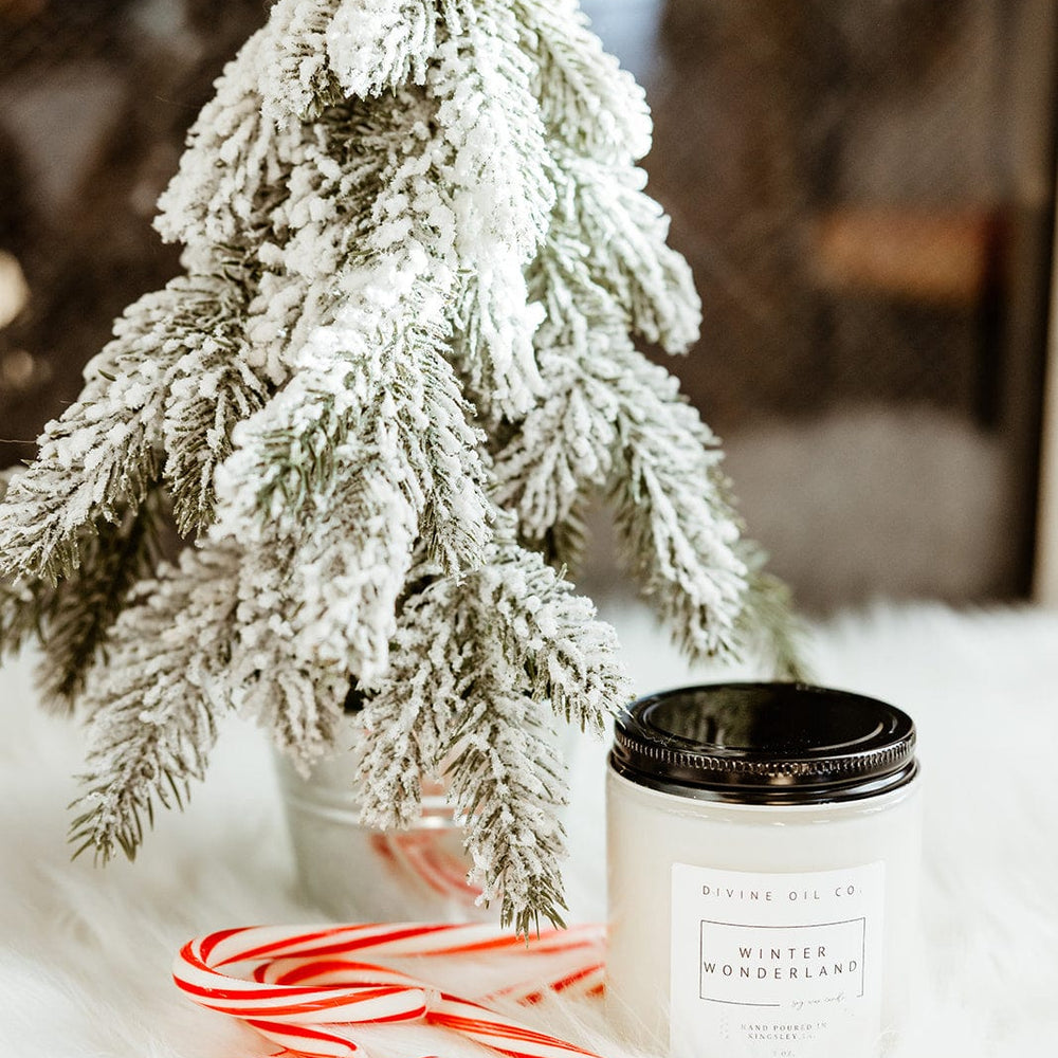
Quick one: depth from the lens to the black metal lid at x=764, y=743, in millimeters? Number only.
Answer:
427
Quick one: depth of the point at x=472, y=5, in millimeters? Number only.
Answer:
430
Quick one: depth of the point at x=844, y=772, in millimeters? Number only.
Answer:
415
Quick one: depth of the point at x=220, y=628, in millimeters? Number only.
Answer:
449
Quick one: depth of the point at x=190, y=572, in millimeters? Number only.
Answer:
464
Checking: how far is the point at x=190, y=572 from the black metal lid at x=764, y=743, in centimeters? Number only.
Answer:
15.2
